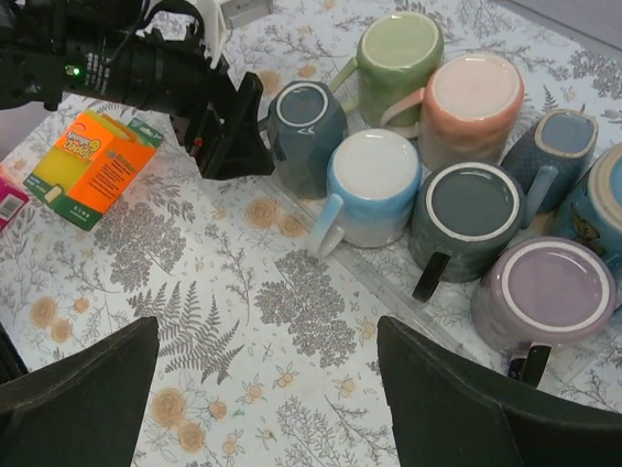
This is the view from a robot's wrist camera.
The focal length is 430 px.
1. Which side of the purple mug at (547, 296), left or right from the camera's view, can a gripper come in from sideways with no risk of bumping the dark handle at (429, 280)?
Right
2. Camera's-eye view: which sideways move, right or left, would carry the gripper clear of the dark handle?
Left
3. In a y-up frame laid over the photo, is the y component of the offset vector from the pink mug at (471, 99) toward the dark handle negative or positive?
Negative
4. If only the right half of the picture were blacked out, would the pink mug at (471, 99) be mostly blacked out too?
Yes
5. Would a sideways shift to the camera's right take the gripper away from or toward the purple mug at (547, 296)?
Toward
